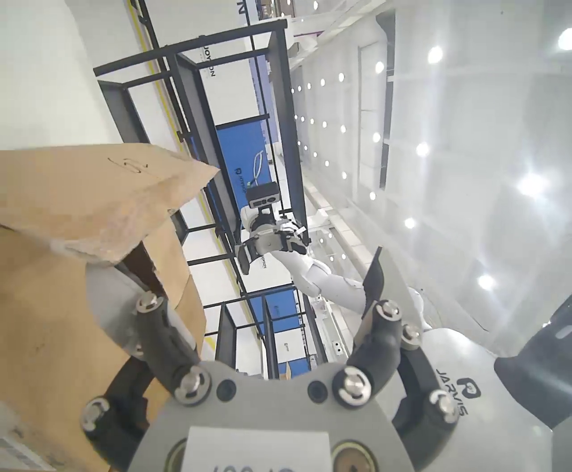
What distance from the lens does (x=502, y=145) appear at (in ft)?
10.626

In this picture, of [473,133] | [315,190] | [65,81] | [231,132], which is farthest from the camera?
[315,190]

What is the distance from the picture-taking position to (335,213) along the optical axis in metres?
6.410

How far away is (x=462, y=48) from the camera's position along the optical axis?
3.168 metres

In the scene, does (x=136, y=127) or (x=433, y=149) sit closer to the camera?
(x=136, y=127)

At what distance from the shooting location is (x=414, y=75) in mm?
3859

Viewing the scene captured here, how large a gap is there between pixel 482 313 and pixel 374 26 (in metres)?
6.139

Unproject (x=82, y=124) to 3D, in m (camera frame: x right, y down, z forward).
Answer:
(-0.384, -0.231, 0.402)

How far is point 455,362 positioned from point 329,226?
20.639 feet

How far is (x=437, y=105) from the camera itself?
3.781 meters

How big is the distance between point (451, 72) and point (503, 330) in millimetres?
4751

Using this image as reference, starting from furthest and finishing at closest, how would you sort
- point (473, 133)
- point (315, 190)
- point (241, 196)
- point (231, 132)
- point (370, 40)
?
point (315, 190), point (370, 40), point (473, 133), point (241, 196), point (231, 132)

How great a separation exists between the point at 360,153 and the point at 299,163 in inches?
215.26

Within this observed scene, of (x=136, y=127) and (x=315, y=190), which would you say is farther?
(x=315, y=190)

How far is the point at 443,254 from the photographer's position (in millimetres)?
4590

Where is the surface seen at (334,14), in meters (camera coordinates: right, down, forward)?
(1.159, -4.299, 3.783)

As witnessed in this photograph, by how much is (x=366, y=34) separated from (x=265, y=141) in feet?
12.606

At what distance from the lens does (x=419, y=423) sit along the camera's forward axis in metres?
0.058

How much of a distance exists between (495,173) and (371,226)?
284.2 cm

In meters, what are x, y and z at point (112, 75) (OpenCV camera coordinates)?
(-1.261, -1.288, 1.559)

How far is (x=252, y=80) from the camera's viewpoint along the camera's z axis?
2.444m

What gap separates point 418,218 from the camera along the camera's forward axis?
493.9cm

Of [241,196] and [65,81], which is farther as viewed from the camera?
[241,196]
